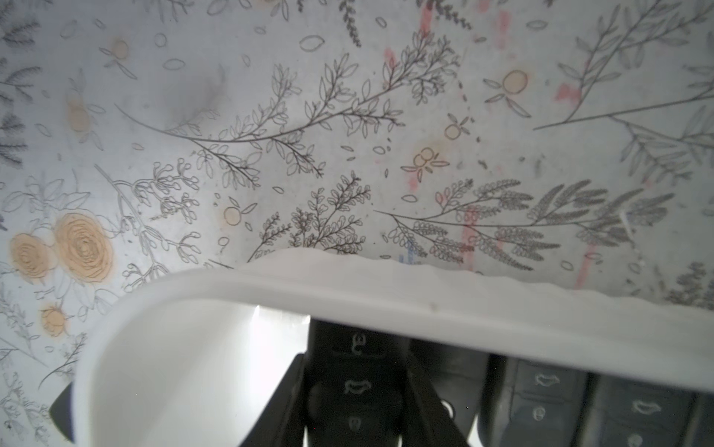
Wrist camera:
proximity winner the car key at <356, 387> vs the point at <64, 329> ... the car key at <356, 387>
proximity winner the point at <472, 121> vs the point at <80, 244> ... the point at <472, 121>
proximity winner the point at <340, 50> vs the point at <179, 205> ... the point at <340, 50>
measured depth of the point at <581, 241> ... 10 centimeters
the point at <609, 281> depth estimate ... 10 centimeters
